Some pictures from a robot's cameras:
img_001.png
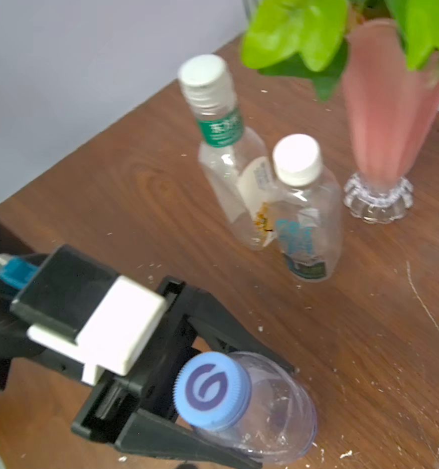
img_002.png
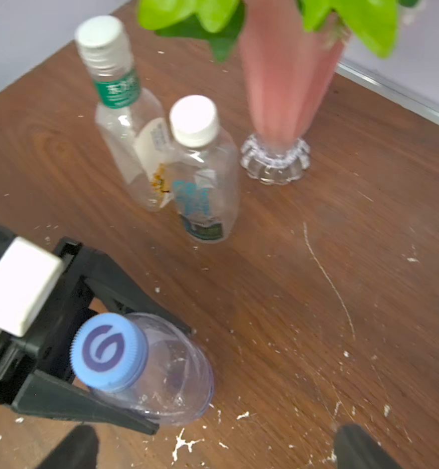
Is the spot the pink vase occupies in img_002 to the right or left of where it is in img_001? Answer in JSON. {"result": "left"}
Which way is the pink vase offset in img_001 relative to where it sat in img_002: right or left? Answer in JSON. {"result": "right"}
